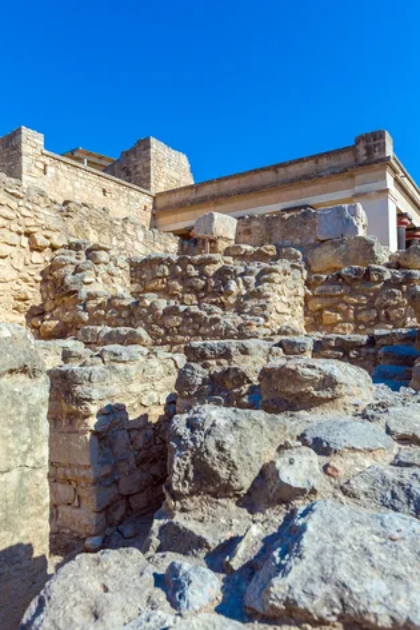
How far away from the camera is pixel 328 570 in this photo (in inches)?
49.3

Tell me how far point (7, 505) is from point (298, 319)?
5309mm

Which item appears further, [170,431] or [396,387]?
[396,387]

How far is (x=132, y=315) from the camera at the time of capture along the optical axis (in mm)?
6715

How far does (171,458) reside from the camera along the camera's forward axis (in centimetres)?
209

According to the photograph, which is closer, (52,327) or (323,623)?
(323,623)

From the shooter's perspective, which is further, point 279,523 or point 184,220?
point 184,220

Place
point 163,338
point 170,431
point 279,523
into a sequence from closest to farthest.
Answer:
point 279,523, point 170,431, point 163,338

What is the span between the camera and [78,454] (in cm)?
355

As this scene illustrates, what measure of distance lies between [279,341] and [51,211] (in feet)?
15.4

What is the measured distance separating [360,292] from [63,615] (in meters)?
5.85

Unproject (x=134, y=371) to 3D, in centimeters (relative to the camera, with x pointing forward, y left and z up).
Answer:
(404, 62, -46)

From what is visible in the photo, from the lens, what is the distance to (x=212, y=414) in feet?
7.13

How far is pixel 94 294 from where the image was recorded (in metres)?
6.93

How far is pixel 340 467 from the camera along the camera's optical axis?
193cm

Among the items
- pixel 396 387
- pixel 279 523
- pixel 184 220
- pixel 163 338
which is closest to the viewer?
pixel 279 523

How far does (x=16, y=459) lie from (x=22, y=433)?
0.11m

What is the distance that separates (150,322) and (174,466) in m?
4.65

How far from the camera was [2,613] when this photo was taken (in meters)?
1.95

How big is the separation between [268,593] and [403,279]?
5.71m

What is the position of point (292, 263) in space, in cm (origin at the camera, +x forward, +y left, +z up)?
(696, -115, 71)

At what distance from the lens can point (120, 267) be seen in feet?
24.9

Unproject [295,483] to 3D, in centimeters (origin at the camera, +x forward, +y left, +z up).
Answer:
(180, -31, -62)
